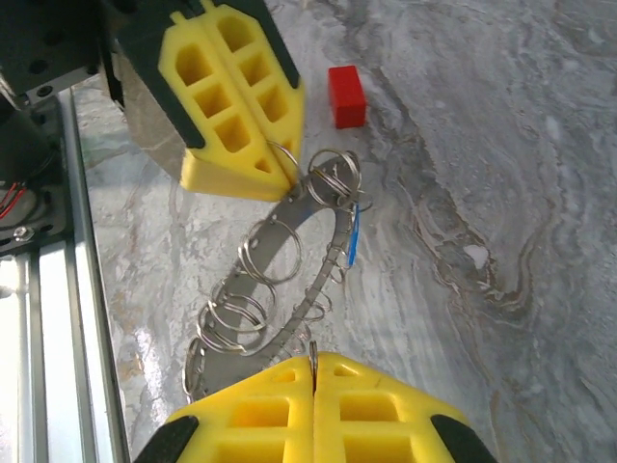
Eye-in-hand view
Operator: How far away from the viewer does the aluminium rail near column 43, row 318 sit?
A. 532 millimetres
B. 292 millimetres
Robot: B.
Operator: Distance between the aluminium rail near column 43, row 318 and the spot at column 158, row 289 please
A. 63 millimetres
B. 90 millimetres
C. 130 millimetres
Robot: B.
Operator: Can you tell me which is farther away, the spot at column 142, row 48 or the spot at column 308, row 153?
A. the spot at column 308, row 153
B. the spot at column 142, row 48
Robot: A.
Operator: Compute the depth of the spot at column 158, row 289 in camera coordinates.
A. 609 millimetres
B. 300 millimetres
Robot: B.
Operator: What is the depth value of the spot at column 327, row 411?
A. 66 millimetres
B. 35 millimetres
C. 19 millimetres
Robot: A.
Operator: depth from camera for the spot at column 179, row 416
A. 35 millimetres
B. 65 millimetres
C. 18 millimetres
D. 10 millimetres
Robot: B.
